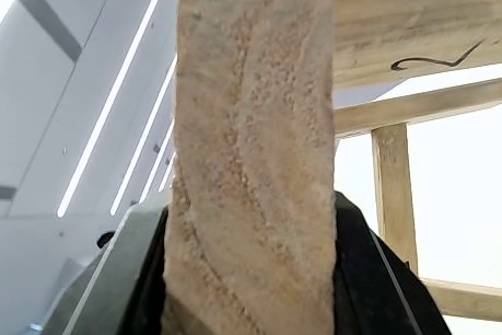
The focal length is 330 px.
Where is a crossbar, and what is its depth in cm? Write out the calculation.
Pixel: (423, 109)
Edge pixels: (423, 92), (429, 119)
Size in pixels = √((429 - 423)² + (119 - 92)²) = 28 px
True size ≈ 1.5 cm
Distance = focal length · true size / size in pixels = 330 · 1.5 / 28 = 17.7 cm
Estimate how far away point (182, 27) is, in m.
0.066
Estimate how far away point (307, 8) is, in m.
0.067
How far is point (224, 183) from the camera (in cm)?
6.2
